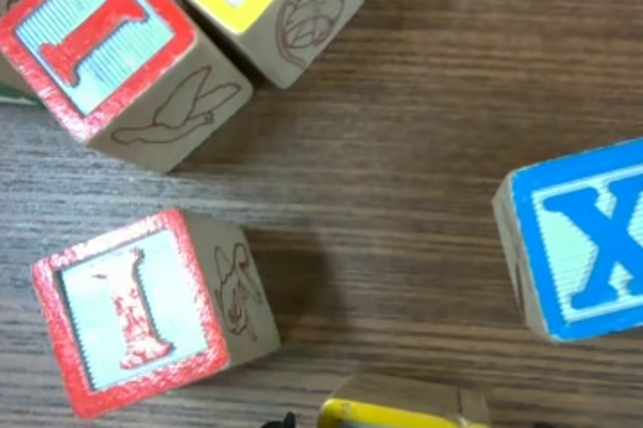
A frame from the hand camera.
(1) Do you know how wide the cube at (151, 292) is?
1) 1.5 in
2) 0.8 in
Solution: 1)
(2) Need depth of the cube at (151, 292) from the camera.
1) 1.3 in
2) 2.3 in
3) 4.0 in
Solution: 3)
